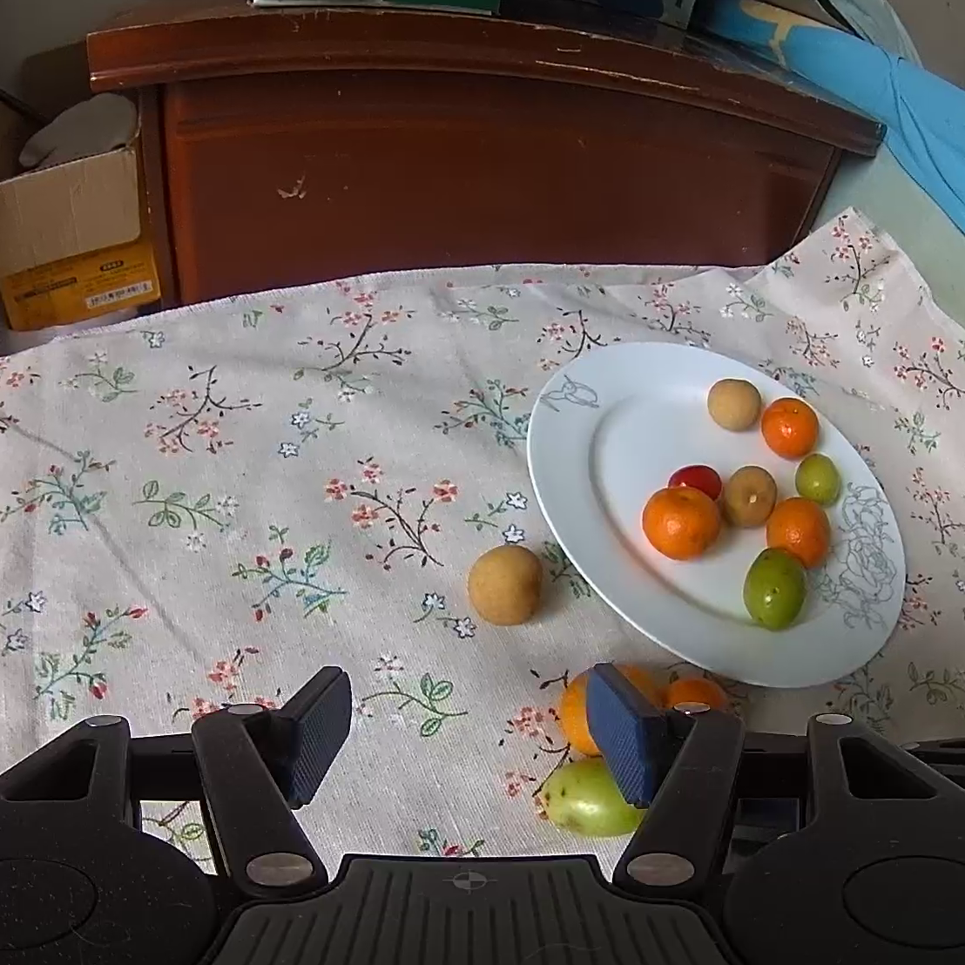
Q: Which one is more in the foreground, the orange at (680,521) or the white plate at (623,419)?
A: orange
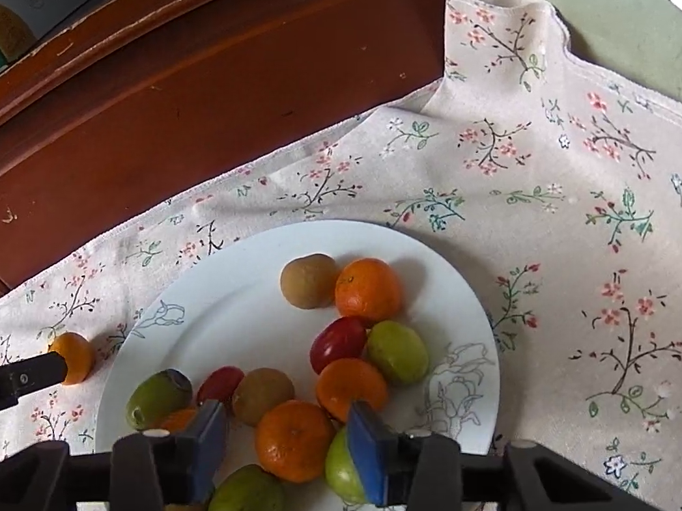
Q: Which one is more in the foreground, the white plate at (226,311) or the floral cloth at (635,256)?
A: floral cloth
